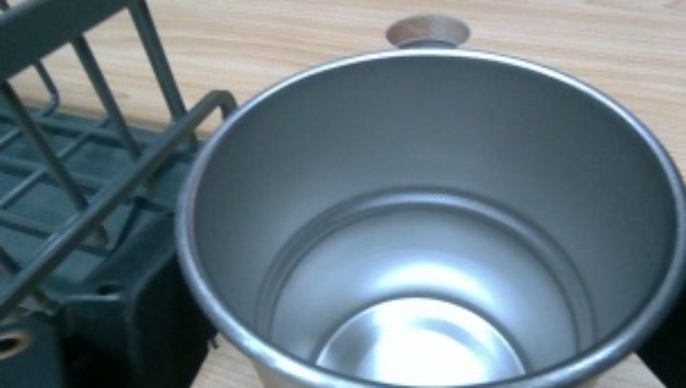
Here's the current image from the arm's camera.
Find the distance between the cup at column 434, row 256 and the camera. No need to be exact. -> Looks like 5 inches.
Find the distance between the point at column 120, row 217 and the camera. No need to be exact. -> Looks like 6 inches.
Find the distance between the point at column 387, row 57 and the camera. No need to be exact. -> Looks like 4 inches.
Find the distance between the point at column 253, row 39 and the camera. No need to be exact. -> Looks like 12 inches.
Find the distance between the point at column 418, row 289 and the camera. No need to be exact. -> Looks like 5 inches.
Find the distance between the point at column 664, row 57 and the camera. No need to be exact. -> Looks like 10 inches.
